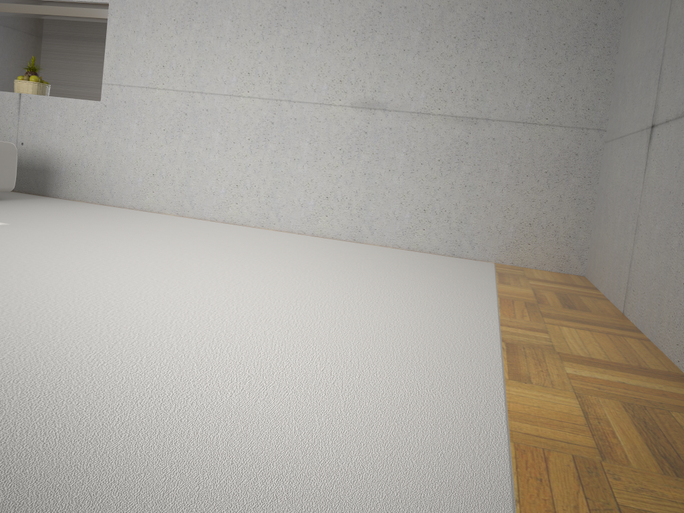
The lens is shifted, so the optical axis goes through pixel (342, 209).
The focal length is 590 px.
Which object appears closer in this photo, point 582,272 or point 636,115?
point 636,115

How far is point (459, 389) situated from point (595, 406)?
435 millimetres

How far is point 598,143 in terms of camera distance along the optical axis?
4735 mm

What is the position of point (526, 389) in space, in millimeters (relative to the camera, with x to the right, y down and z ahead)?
(614, 600, 1963)

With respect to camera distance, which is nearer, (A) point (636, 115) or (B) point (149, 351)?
(B) point (149, 351)

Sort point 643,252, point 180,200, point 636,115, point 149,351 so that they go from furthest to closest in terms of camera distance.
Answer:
point 180,200, point 636,115, point 643,252, point 149,351

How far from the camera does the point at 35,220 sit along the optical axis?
4339 millimetres

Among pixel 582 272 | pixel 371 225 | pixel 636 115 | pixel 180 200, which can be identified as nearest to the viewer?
pixel 636 115

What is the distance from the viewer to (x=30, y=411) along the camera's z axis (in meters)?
1.41

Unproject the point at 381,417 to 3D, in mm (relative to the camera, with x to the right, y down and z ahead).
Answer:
(106, 567, 1605)

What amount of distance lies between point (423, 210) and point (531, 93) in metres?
1.30

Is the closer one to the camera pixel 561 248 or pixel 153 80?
pixel 561 248

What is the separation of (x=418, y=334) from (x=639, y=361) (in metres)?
0.93

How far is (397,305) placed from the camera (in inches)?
117

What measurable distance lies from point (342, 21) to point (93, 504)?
4.68 m

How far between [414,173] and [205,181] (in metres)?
1.97

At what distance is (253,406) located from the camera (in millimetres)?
1583

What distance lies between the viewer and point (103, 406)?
148 centimetres

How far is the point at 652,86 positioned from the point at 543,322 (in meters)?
1.61

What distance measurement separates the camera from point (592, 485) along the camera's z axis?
4.50 feet

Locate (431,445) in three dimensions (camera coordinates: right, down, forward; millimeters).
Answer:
(224, 591, 1474)

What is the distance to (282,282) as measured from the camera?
319 centimetres

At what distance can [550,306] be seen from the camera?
11.2ft
